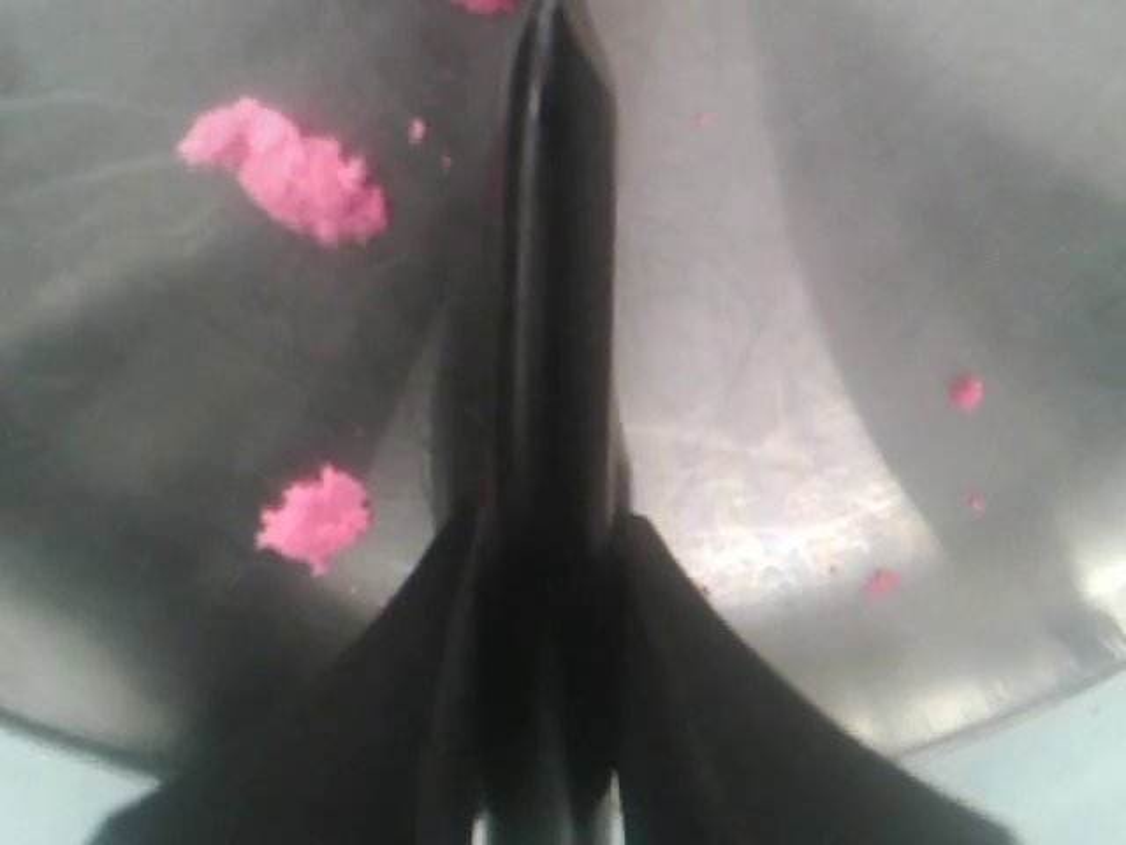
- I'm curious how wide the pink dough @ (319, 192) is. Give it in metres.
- 0.010 metres
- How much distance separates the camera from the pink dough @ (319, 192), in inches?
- 3.9 inches
